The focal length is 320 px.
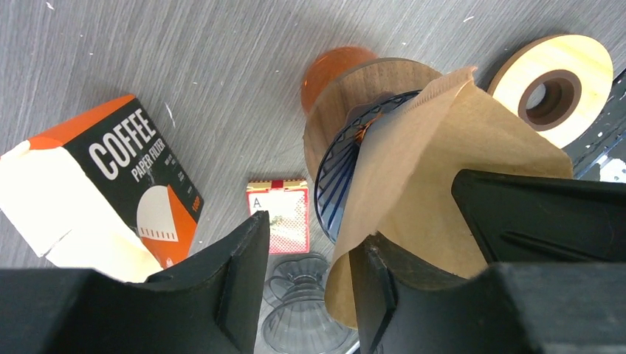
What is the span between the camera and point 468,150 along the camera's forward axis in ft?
0.45

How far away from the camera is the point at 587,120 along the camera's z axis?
0.32m

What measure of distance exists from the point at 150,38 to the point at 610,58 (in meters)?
0.45

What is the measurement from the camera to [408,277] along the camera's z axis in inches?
2.82

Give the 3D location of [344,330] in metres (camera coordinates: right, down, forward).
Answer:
(0.038, 0.180, 0.378)

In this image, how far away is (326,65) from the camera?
0.28 meters

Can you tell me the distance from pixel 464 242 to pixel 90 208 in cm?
22.7

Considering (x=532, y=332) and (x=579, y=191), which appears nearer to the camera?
(x=532, y=332)

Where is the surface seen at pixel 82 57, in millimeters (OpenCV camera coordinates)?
(-207, -109, 283)

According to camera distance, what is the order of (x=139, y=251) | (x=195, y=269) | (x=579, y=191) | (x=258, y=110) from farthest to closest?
1. (x=258, y=110)
2. (x=139, y=251)
3. (x=579, y=191)
4. (x=195, y=269)

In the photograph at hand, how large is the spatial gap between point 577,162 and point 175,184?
45.7 centimetres

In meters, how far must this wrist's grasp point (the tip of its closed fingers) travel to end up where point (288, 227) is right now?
0.22

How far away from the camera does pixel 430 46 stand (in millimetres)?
301

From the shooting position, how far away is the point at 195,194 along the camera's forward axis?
0.35m

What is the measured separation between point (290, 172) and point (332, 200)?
0.20 metres

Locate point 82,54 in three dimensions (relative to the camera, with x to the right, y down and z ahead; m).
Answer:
(-0.206, -0.112, 0.282)

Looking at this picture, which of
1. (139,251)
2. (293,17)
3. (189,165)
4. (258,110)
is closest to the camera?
(139,251)

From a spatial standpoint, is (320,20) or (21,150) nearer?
(21,150)

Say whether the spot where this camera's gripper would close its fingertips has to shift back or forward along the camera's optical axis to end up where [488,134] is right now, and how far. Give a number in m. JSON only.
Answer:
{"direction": "back", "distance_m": 0.020}

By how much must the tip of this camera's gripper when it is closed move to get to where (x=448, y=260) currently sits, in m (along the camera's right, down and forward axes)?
(0.068, 0.021, 0.003)

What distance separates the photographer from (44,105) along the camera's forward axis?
30.1 centimetres

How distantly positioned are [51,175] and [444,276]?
22.9 cm

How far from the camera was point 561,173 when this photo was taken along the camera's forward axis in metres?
0.13

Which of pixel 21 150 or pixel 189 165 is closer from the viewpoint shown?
pixel 21 150

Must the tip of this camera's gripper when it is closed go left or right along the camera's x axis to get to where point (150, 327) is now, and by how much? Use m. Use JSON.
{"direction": "left", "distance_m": 0.022}

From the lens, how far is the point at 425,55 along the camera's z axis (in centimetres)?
30.5

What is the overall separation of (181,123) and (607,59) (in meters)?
0.41
